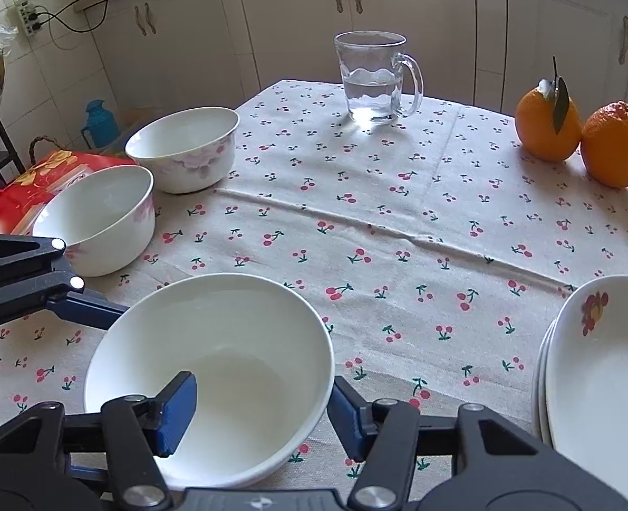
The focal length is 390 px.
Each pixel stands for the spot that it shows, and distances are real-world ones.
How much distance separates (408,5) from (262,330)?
1087 mm

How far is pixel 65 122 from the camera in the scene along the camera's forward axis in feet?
4.624

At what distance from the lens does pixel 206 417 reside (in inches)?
6.40

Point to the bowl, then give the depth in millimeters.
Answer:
(221, 352), 179 millimeters

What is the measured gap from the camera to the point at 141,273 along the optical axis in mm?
280

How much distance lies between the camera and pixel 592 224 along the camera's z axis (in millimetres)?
289

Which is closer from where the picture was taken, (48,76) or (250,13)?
(250,13)

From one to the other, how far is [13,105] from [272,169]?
1.504m

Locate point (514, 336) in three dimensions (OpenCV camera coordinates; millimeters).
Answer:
(126, 46, 218)

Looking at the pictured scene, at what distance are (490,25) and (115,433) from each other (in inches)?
45.39

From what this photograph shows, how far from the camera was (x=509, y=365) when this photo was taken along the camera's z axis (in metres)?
0.204

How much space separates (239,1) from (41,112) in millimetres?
949

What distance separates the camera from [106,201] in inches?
12.21

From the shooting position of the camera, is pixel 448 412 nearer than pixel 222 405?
No

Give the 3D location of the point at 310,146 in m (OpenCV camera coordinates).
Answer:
(-0.002, -0.113, 0.398)

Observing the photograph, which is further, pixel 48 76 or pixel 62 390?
pixel 48 76

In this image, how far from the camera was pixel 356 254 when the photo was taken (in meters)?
0.277

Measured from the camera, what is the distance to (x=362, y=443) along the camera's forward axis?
0.328 ft
